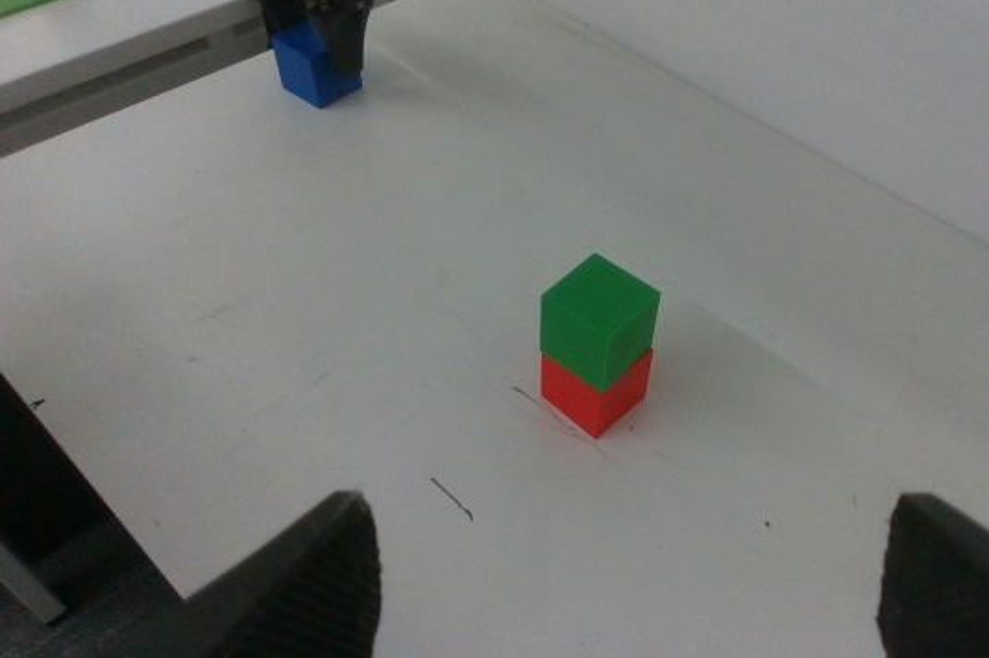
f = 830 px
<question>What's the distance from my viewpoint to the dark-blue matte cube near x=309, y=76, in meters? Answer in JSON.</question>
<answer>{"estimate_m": 0.716}</answer>
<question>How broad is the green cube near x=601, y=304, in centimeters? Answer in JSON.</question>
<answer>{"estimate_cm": 7.0}</answer>
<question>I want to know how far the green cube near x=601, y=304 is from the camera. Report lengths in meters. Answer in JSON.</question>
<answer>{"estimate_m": 0.471}</answer>
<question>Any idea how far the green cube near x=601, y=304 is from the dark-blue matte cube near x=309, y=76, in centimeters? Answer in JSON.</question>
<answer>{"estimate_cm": 40.0}</answer>
